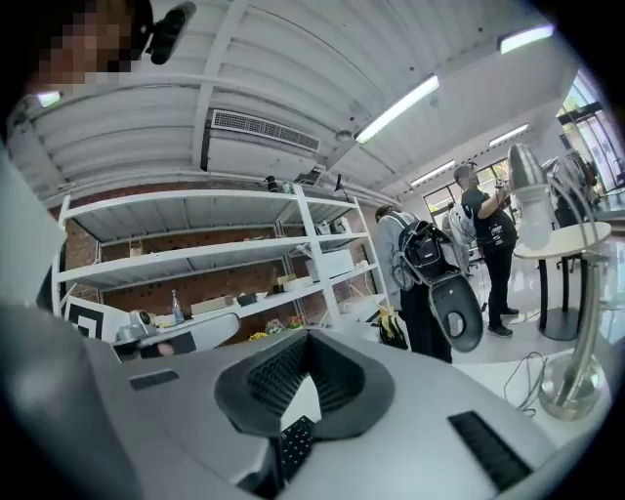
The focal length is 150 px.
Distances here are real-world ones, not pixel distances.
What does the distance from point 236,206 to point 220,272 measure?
0.687 metres

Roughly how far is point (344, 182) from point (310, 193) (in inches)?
25.96

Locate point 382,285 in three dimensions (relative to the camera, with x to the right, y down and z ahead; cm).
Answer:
(94.2, 40.4, 185.4)

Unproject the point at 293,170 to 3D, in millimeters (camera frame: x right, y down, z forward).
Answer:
(-257, -1183, 1881)

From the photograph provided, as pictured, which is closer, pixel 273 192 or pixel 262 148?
pixel 273 192

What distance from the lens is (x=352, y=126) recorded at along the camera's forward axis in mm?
1655

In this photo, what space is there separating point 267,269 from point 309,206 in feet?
2.802

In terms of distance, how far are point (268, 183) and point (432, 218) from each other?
538.6 cm

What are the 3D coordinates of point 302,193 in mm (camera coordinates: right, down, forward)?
(-97, -614, 1406)

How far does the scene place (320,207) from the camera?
1702mm

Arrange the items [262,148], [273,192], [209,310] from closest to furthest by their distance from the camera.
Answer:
[209,310] < [273,192] < [262,148]

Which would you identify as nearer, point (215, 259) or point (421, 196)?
point (215, 259)

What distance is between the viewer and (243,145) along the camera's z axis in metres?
1.272

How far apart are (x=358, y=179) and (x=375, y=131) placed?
178.0cm

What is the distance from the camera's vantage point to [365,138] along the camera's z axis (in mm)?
1470

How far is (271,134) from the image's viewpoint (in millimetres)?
1283

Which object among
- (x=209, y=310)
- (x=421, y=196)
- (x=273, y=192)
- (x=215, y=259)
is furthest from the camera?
(x=421, y=196)

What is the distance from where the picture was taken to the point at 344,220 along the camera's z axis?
1.819 metres

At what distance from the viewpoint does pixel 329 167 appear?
221.5cm

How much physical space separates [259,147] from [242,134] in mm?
231

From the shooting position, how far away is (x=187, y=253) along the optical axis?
2.367ft

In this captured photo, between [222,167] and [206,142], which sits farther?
[222,167]

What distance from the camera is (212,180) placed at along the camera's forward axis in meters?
1.485
